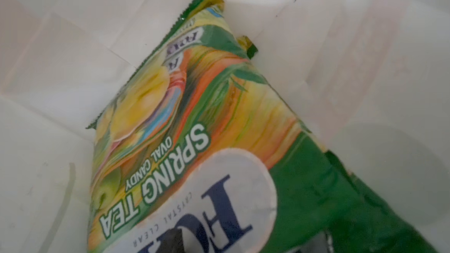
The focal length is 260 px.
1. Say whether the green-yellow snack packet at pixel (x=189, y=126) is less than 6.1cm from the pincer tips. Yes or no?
yes
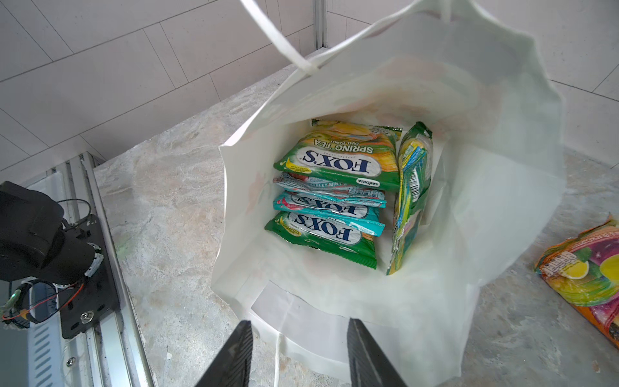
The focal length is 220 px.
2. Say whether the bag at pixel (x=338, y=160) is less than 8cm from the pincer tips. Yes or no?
no
